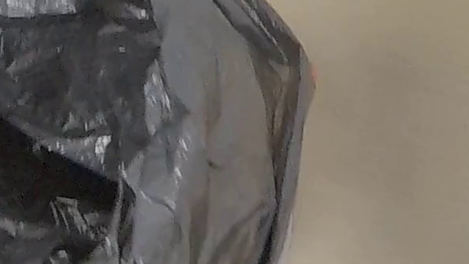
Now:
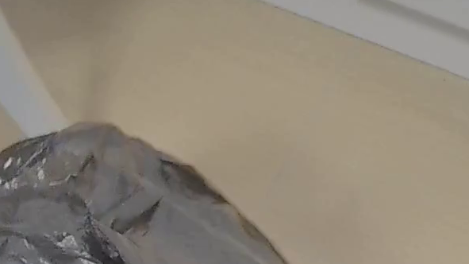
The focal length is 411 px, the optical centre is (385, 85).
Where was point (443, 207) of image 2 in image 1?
out of view
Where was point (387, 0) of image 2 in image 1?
out of view
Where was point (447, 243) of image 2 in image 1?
[434, 24]
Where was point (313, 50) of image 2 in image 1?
out of view
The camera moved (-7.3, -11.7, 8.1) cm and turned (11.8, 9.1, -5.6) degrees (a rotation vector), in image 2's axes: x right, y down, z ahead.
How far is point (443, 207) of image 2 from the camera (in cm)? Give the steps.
Match in image 1: out of view, so can't triangulate
Estimated depth ≈ 38.5 cm
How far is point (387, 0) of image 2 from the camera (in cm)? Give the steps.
Match in image 1: out of view, so can't triangulate
Estimated depth ≈ 44.2 cm
